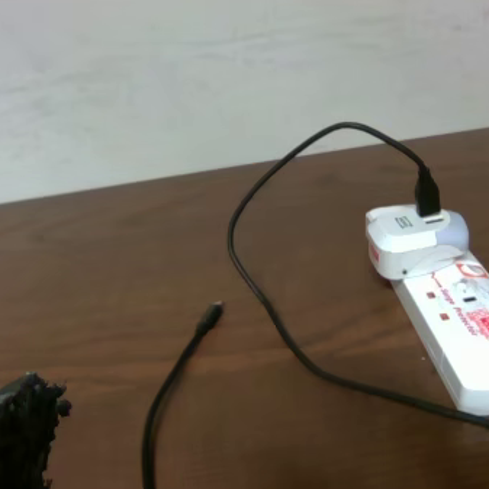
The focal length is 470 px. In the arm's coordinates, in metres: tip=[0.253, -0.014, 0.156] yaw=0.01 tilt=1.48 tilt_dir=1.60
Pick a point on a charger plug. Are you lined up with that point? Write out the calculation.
Charger plug: at (414, 238)
Spot straight below the gripper: below the image
Gap right in the image: about 0.086 m
Gap up in the image: about 0.221 m
Image right, in the arm's axes = (cos(yaw), sin(yaw)) = (cos(0.01), sin(0.01)) = (1.000, 0.010)
Image up, in the arm's axes = (-sin(yaw), cos(yaw)) = (-0.010, 1.000)
Move = gap right * image right + gap up * image up = 0.086 * (1.000, 0.010) + 0.221 * (-0.010, 1.000) = (0.084, 0.222) m
Goal = tip + move = (0.253, -0.014) + (0.084, 0.222) = (0.337, 0.208) m
Distance to move = sqrt(0.084^2 + 0.222^2) = 0.237 m
Lined up (within 0.02 m)? 0.237 >= 0.02, so no
